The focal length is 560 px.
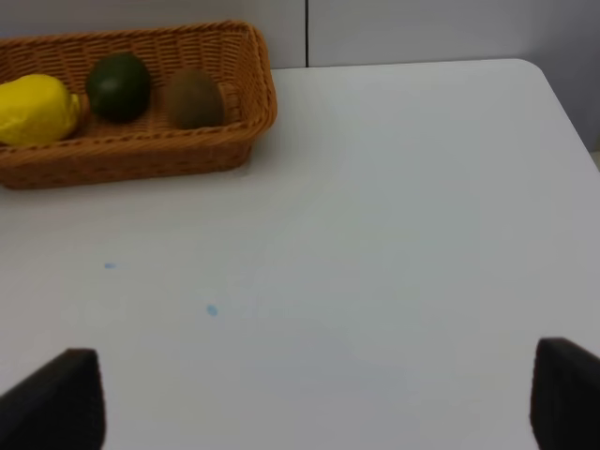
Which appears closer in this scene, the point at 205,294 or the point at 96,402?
the point at 96,402

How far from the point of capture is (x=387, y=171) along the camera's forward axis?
56.0 centimetres

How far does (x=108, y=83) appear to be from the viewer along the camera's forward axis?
0.557 m

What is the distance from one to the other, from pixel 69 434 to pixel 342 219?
42.2 centimetres

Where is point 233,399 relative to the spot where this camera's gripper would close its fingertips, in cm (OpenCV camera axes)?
(-5.1, 8.9, 27.9)

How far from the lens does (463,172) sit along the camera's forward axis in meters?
0.559

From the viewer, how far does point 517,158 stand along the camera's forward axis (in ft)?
1.875

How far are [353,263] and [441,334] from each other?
0.093 meters

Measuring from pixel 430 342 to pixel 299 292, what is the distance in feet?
0.359

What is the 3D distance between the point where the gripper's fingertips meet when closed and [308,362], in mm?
305

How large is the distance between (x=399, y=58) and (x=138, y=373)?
18.67 inches

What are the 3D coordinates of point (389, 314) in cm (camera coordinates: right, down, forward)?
(7.0, 6.8, 44.6)

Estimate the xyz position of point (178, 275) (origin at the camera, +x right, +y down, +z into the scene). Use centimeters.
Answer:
(-10.2, 3.9, 47.3)

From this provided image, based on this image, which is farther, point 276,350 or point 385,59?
point 385,59

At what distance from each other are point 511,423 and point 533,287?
123 millimetres

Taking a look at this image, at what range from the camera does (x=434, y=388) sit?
15.90 inches

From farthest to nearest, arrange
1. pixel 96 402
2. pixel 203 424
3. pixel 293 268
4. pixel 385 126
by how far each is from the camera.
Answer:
1. pixel 385 126
2. pixel 293 268
3. pixel 203 424
4. pixel 96 402

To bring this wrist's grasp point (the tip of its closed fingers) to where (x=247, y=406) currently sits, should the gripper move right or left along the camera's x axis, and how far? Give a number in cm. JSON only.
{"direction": "left", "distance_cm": 4.2}

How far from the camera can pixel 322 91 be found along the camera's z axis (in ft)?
2.146

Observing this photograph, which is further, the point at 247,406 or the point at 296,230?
the point at 296,230

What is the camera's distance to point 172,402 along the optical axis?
39.7 centimetres

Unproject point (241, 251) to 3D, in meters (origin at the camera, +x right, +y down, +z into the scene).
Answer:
(-0.051, 0.020, 0.490)

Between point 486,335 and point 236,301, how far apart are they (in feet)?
0.640

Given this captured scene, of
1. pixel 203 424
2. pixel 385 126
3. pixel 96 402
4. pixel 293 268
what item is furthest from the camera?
pixel 385 126

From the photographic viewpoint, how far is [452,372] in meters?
0.412

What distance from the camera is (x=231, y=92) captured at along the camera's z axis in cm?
63.5

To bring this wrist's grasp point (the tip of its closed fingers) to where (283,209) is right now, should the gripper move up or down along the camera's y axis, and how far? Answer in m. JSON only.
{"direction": "up", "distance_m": 0.048}
